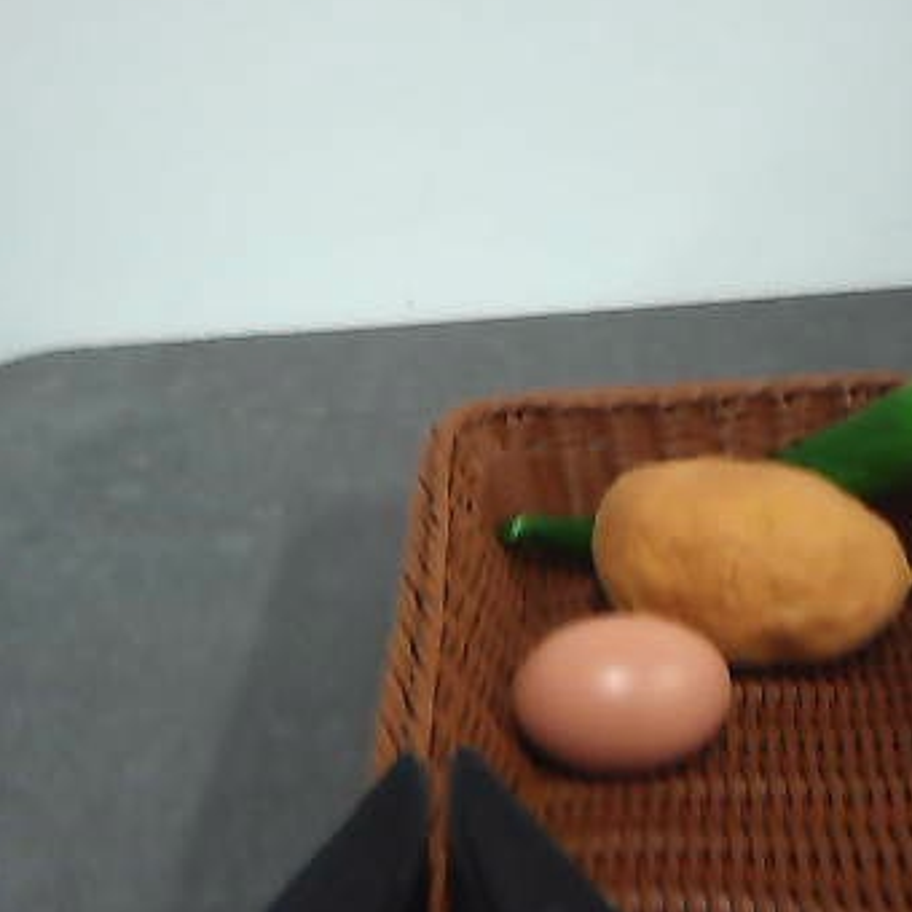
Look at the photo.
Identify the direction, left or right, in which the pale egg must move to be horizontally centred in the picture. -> Left.
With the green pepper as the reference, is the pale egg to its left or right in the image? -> Left.
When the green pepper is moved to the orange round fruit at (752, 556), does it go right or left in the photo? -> Left.
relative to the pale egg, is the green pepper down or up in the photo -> Up.
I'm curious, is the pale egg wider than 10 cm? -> No.
